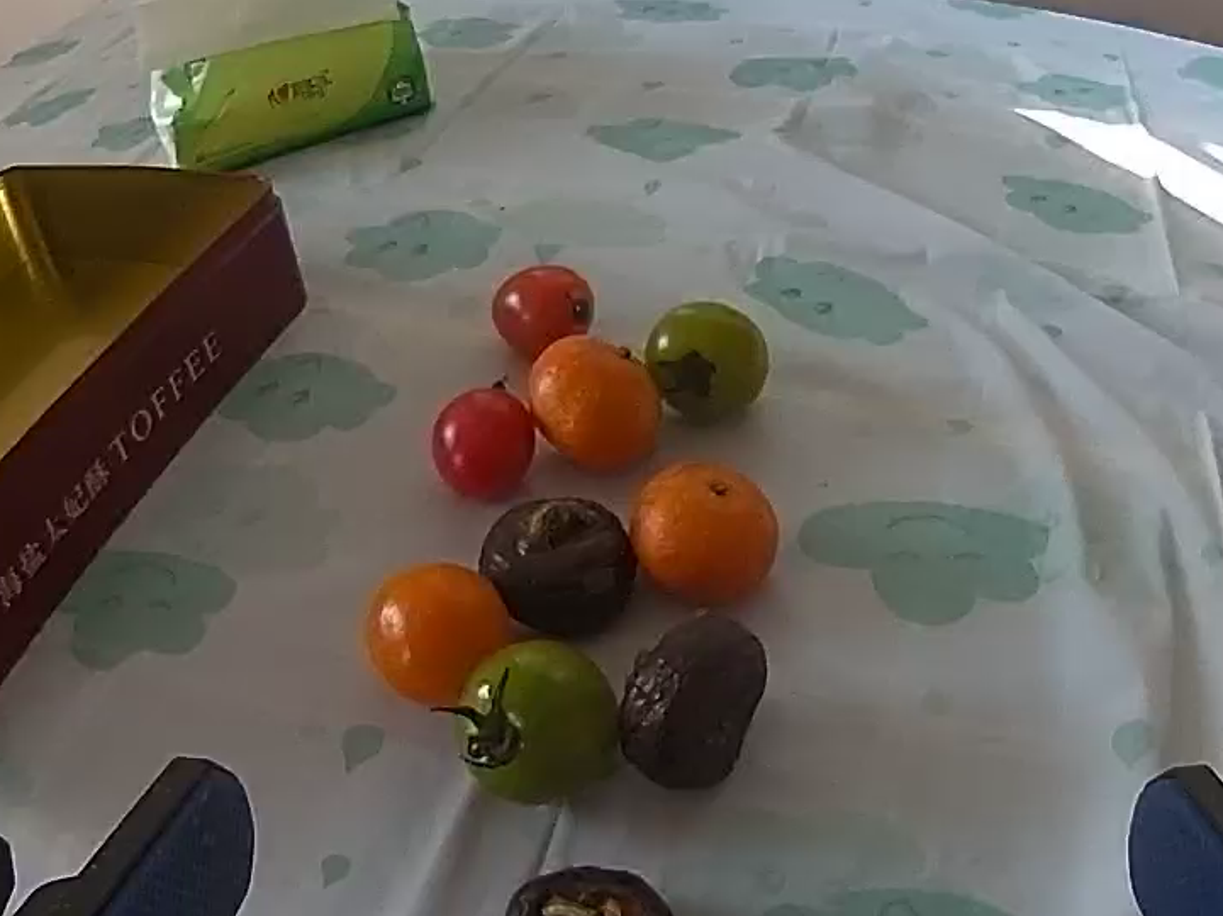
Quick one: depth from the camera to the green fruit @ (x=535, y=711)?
about 21.3 centimetres

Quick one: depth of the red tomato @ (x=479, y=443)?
about 28.8 centimetres

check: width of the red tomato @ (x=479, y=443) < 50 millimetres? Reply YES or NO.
YES

